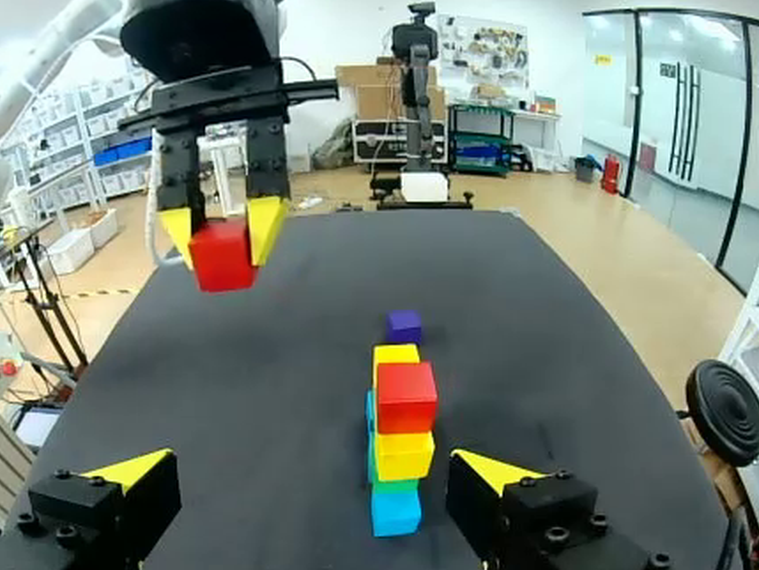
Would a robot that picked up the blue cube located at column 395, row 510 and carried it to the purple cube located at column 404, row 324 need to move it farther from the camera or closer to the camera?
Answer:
Farther
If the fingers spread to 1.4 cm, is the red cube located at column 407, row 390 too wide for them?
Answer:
Yes
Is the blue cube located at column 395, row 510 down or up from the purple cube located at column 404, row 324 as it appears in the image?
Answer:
Down
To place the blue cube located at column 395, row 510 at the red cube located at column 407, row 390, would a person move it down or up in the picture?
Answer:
Up
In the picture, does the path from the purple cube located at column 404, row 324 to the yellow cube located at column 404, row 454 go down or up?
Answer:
Down
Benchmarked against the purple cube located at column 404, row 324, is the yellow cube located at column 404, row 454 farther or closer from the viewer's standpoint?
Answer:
Closer
